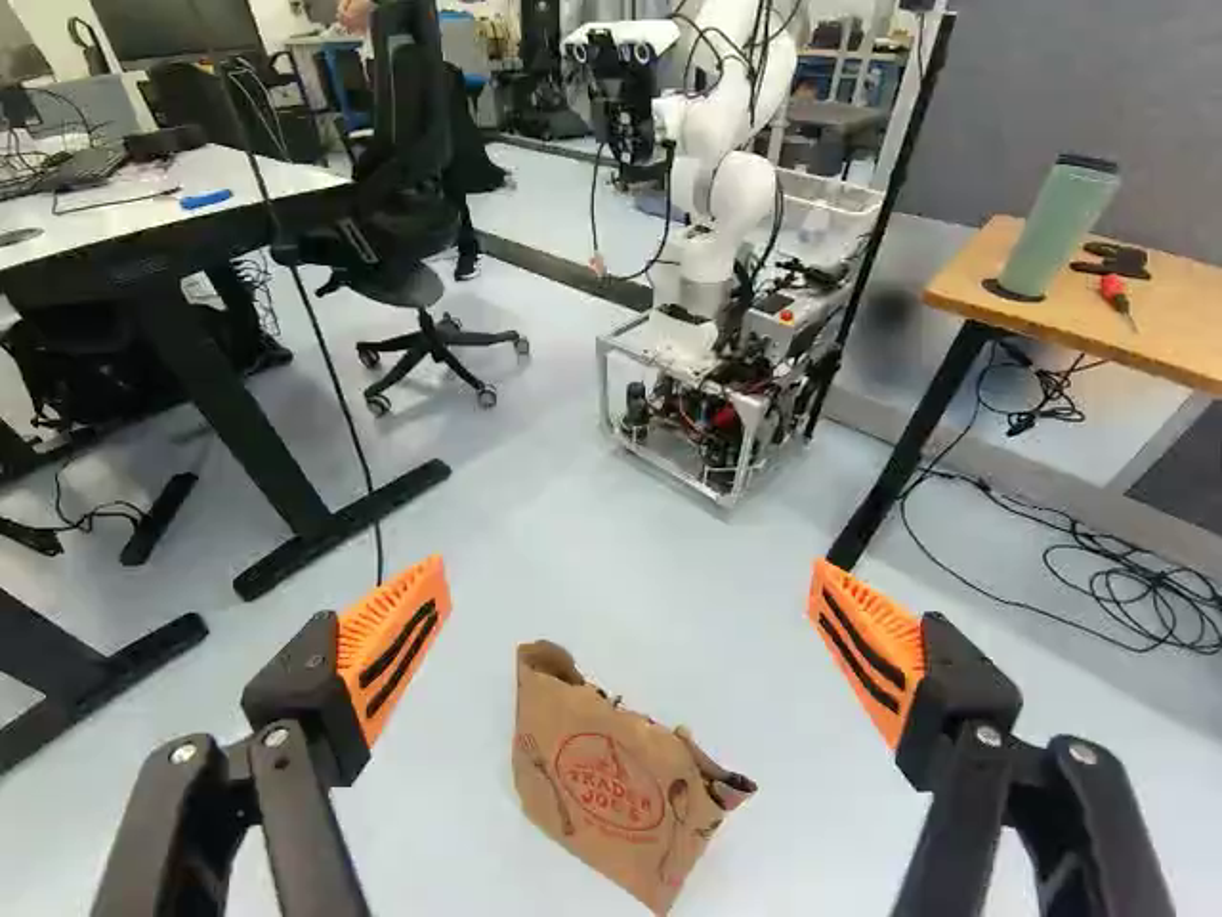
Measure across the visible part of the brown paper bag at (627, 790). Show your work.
Physical span ≈ 33.3 cm
Edges: (514, 707), (705, 848)
Span in pixels = √((705 - 514)² + (848 - 707)²) = 237 px
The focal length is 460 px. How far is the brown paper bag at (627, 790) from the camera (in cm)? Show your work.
Depth = focal length · physical span / span in pixels = 460 · 33.3 / 237 = 64.6 cm
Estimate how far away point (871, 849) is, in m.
0.77
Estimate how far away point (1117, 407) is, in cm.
110.4
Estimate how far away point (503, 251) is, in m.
2.83
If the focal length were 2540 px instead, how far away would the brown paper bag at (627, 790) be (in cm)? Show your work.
Depth = focal length · physical span / span in pixels = 2540 · 33.3 / 237 = 356.9 cm
